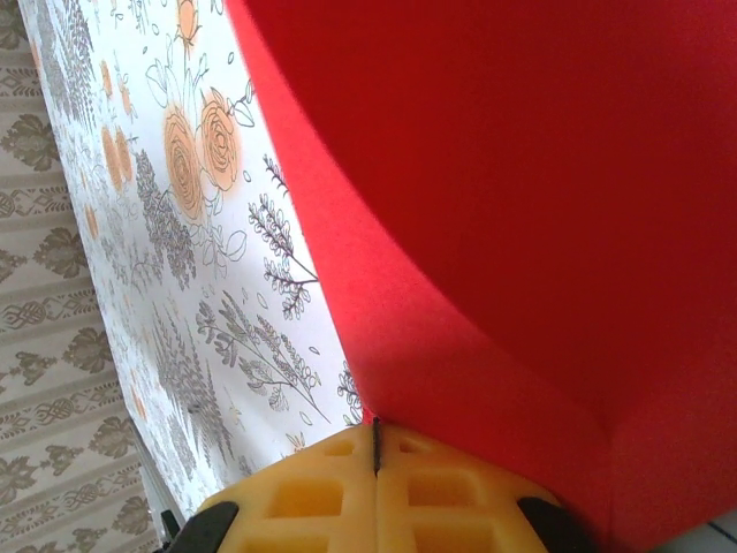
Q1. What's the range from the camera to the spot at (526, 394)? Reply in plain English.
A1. Along the camera's viewing axis, the spot at (526, 394) is 64 millimetres out.

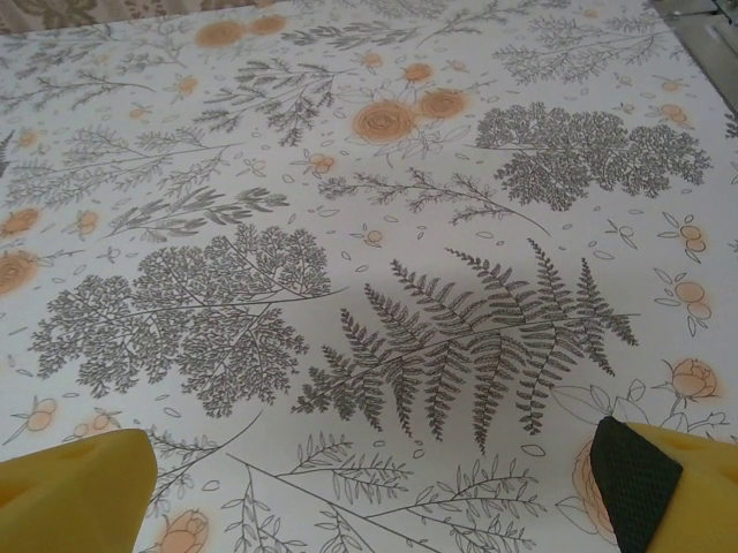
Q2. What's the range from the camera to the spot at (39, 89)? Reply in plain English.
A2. Along the camera's viewing axis, the spot at (39, 89) is 348 millimetres out.

